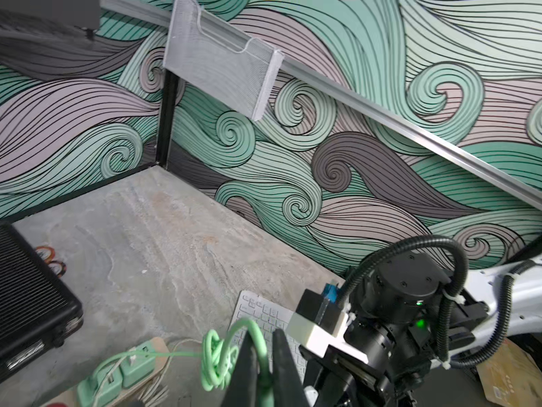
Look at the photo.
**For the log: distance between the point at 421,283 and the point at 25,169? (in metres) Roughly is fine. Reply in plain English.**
It comes to 0.70 m.

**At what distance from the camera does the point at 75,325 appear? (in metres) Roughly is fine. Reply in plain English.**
About 0.33 m.

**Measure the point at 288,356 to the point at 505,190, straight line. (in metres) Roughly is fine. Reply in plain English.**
Somewhere around 0.68 m.

